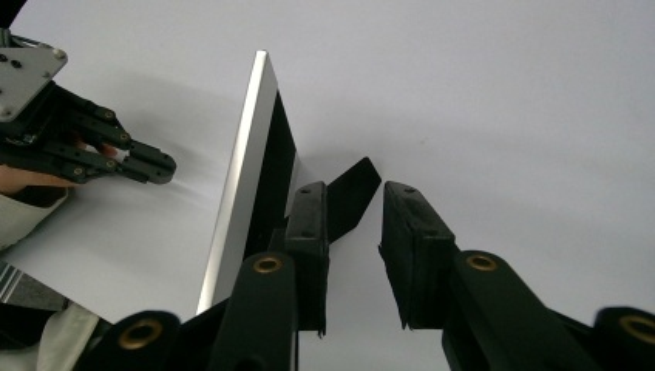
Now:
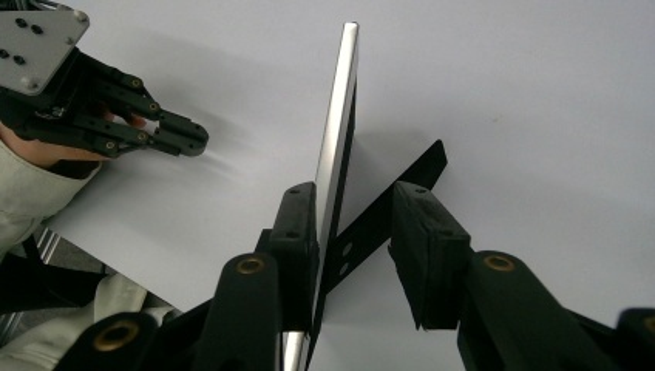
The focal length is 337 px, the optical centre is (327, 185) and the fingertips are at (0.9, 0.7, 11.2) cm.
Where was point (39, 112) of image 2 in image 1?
[10, 138]
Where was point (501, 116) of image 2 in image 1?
[427, 139]
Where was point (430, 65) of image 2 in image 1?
[364, 96]
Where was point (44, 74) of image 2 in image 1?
[18, 104]
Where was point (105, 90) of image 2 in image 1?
[78, 120]
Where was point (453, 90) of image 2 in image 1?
[384, 116]
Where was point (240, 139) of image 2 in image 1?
[206, 169]
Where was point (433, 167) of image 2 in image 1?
[365, 181]
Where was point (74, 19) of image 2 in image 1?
[53, 56]
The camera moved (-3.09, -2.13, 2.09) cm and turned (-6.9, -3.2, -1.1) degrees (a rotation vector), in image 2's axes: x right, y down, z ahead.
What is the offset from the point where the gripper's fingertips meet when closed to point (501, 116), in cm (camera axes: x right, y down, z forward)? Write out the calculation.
Match in image 1: (427, 139)
Lens distortion: small
Corrected for the turn = (427, 139) rotated by (6.9, 3.2, 1.1) degrees = (452, 98)
Shift in x = 452 − 501 = -49 px
Pixels from centre = 452 − 327 = 125 px
Depth = (focal length × move right − pixels from centre × move ahead) ÷ shift = (337 × (-3.09) − 125 × 2.09) ÷ (-49) = (-1041.33 − 261.25) ÷ (-49) = -1302.58 ÷ (-49) = 26.6 cm
Right of the camera = (x − centre x) × depth ÷ focal length = (501 − 327) × 26.6 ÷ 337 = 13.7 cm
Down from the camera = (y − centre y) × depth ÷ focal length = (116 − 185) × 26.6 ÷ 337 = -5.4 cm
From the fingertips = (right, down, depth) − fingertips = (13.7, -5.4, 26.6) − (0.9, 0.7, 11.2) = (12.8, -6.1, 15.4) cm
If I closed now, would that point be between the fingertips? no
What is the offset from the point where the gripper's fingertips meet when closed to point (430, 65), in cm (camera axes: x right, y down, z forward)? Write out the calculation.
Match in image 1: (364, 96)
Lens distortion: small
Corrected for the turn = (364, 96) rotated by (6.9, 3.2, 1.1) degrees = (387, 51)
Shift in x = 387 − 430 = -43 px
Pixels from centre = 387 − 327 = 60 px
Depth = (focal length × move right − pixels from centre × move ahead) ÷ shift = (337 × (-3.09) − 60 × 2.09) ÷ (-43) = (-1041.33 − 125.4) ÷ (-43) = -1166.73 ÷ (-43) = 27.1 cm
Right of the camera = (x − centre x) × depth ÷ focal length = (430 − 327) × 27.1 ÷ 337 = 8.3 cm
Down from the camera = (y − centre y) × depth ÷ focal length = (65 − 185) × 27.1 ÷ 337 = -9.6 cm
From the fingertips = (right, down, depth) − fingertips = (8.3, -9.6, 27.1) − (0.9, 0.7, 11.2) = (7.4, -10.3, 15.9) cm
If I closed now, would that point be between the fingertips? no
